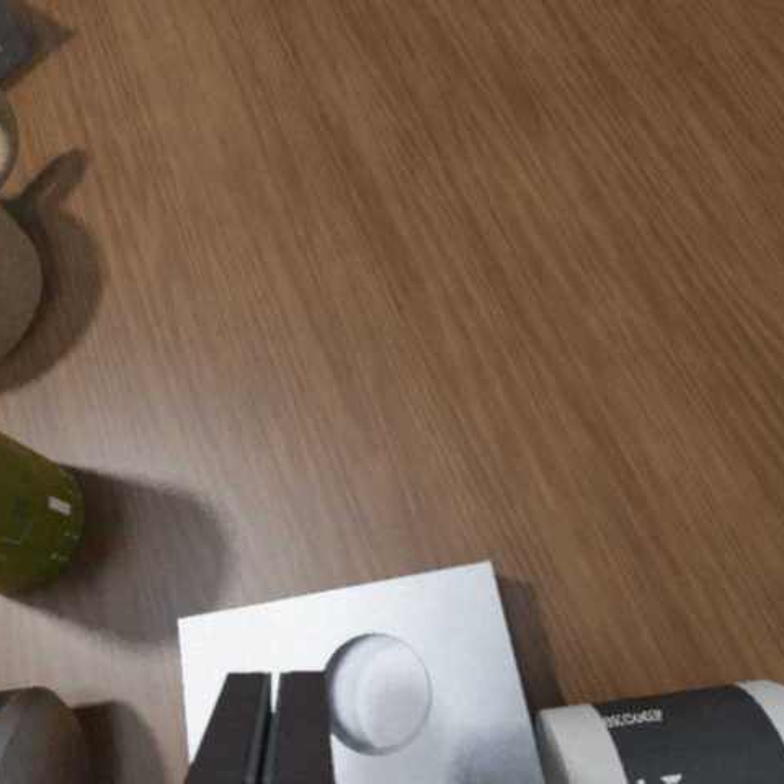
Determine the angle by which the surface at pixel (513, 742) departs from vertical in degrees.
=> 90
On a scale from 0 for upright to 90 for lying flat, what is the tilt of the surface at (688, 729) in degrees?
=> 50
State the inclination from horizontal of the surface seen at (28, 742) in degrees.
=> 90
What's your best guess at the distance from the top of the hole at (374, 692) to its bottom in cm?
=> 2.1
